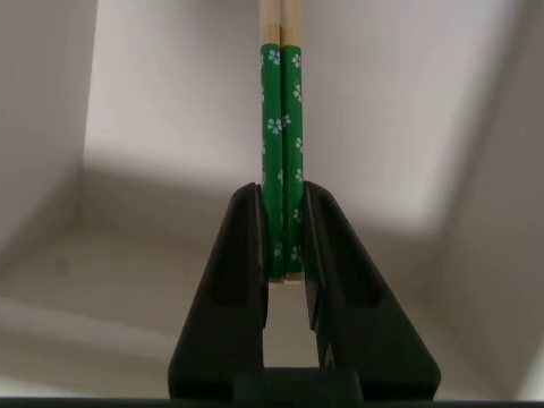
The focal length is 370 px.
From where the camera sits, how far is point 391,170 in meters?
0.310

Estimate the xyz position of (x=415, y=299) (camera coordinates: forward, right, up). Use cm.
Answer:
(33.1, 12.5, -8.4)

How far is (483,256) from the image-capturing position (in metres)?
0.273

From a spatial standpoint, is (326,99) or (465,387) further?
(326,99)

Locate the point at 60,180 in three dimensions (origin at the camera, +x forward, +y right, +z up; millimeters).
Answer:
(278, -163, 18)

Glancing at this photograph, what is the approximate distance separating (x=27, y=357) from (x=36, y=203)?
4.45 inches

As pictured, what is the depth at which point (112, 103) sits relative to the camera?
0.294 meters

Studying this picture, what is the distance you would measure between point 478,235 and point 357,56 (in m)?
0.162

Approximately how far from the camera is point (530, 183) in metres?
0.242

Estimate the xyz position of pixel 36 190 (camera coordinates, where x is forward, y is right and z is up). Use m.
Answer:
(0.250, -0.164, 0.009)

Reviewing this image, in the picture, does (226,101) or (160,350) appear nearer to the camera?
(160,350)

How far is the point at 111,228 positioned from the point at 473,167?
0.304 meters

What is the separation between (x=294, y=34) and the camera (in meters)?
0.135

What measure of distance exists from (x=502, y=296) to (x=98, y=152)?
0.316 m

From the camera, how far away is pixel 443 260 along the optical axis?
1.055 feet

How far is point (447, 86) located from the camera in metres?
0.293

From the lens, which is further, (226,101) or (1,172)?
(226,101)

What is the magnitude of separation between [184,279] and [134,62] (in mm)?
173

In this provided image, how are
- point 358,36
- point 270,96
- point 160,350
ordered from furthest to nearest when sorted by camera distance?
1. point 358,36
2. point 160,350
3. point 270,96

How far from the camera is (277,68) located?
0.435 ft

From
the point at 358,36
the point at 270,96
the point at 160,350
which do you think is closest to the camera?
the point at 270,96

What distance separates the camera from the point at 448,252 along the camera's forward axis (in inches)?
12.54

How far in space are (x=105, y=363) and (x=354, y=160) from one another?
0.746ft
